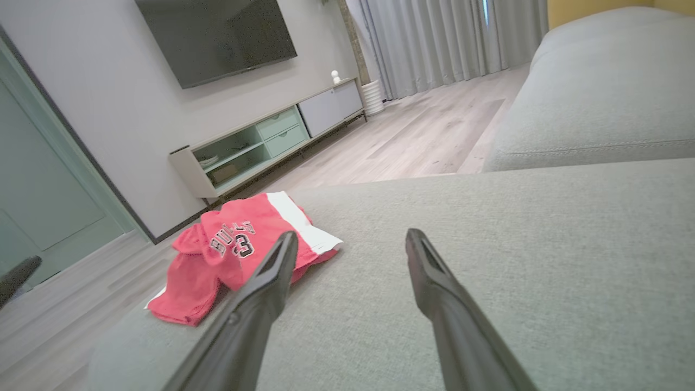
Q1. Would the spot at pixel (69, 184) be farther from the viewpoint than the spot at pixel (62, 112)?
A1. Yes

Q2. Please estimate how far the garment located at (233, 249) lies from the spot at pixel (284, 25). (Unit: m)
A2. 2.86 m

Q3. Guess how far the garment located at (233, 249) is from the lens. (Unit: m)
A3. 0.30 m

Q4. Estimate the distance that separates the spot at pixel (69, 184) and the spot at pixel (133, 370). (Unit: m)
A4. 2.58 m

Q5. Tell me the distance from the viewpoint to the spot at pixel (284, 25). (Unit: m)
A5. 2.45 m

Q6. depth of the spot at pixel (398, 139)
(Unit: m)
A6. 2.00 m

